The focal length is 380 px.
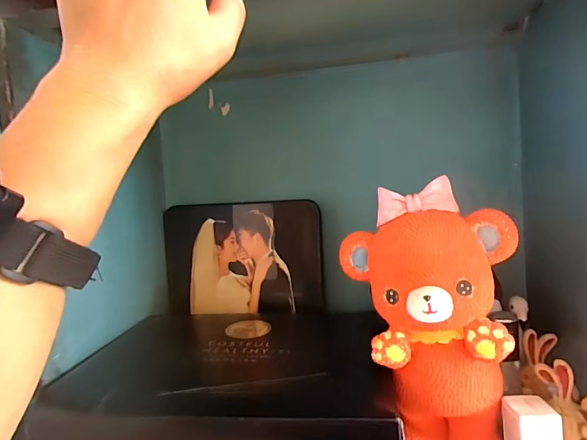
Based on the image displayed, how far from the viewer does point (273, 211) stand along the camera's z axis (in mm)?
567

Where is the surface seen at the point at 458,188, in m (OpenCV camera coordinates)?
(0.235, -0.044, 0.536)

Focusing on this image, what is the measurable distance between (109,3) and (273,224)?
387mm

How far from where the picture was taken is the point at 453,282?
304mm

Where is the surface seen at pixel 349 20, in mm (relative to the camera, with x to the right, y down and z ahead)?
(75, -263, 502)

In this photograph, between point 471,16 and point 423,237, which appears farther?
point 471,16

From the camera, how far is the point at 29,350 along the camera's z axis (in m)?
0.19

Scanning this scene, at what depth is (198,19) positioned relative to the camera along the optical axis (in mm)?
220

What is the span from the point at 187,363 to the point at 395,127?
48.1 cm

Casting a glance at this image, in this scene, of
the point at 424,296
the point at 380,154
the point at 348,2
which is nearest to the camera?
the point at 424,296

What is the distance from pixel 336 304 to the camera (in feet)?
1.83

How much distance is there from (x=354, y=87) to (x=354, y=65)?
29mm

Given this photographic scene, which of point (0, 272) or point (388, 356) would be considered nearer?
point (0, 272)

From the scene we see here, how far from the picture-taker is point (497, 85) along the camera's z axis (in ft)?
1.66

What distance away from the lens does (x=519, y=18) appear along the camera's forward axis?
473mm

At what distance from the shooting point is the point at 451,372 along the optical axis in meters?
0.33

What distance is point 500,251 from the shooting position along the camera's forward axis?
0.32 m

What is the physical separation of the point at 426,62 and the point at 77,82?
18.51 inches

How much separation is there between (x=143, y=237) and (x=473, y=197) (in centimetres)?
46.0

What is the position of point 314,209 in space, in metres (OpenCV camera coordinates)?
(0.031, -0.015, 0.550)

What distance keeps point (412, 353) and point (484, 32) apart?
1.402 feet

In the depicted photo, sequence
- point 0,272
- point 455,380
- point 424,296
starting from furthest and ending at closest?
point 455,380 > point 424,296 > point 0,272

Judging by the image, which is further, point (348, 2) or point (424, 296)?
point (348, 2)
